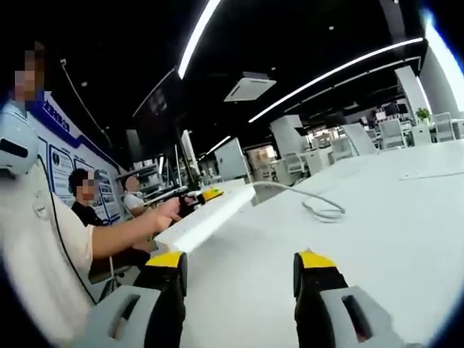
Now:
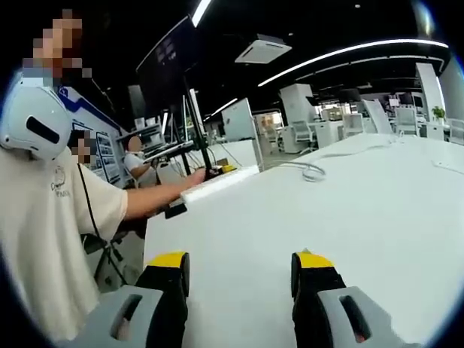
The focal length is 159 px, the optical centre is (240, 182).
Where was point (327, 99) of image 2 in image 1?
[316, 126]
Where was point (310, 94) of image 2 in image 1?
[300, 124]
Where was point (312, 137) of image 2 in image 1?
[304, 167]
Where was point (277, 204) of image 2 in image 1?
[242, 238]
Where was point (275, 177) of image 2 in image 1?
[249, 216]
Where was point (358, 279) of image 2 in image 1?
[277, 285]
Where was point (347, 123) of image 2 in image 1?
[338, 148]
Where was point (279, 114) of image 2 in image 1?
[272, 147]
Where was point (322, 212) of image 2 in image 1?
[270, 242]
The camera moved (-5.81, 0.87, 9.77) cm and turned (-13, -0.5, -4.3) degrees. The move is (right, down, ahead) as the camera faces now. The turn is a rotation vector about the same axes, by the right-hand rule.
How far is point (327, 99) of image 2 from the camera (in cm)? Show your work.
Same point in image 1: (316, 126)
Lens distortion: too large to triangulate
Depth ≈ 473.2 cm
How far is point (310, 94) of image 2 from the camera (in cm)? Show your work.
Same point in image 1: (300, 124)
Lens distortion: too large to triangulate
Depth ≈ 504.5 cm
